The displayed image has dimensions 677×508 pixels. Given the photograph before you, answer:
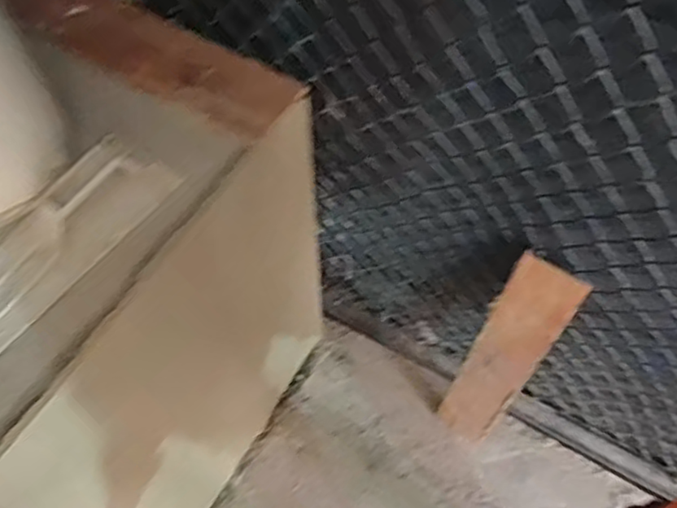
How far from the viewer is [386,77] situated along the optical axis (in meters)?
0.890

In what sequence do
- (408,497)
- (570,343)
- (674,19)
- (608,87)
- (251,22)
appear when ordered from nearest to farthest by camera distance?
(674,19)
(608,87)
(251,22)
(570,343)
(408,497)

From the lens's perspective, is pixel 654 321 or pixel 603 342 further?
pixel 603 342

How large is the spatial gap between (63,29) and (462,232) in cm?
69.2

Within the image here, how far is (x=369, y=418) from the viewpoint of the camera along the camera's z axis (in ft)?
4.560

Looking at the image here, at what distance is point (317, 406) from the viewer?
1413 mm

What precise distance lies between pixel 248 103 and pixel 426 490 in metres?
0.955

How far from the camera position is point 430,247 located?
121.7cm

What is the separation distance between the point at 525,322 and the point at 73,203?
0.761 meters

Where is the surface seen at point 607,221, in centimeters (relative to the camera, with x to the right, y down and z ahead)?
(36.2, -4.4, 89.2)

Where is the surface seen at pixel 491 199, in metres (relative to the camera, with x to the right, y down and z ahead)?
(0.233, -0.083, 1.005)

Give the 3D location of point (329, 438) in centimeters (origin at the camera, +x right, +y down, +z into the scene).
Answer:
(-1.9, 39.3, 138.4)

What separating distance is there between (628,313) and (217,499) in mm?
888

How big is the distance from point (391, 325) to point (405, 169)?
545 millimetres

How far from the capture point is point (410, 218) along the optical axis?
116.6 centimetres

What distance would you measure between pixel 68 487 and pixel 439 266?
0.762 m

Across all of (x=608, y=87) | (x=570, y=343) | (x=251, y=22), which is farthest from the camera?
(x=570, y=343)

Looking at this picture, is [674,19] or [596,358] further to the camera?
[596,358]

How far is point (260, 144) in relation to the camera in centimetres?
74.0

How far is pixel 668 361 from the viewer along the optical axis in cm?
110.1

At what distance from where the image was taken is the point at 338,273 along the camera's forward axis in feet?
4.883

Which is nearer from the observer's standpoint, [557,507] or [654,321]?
[654,321]

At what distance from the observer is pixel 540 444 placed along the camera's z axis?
1.370m
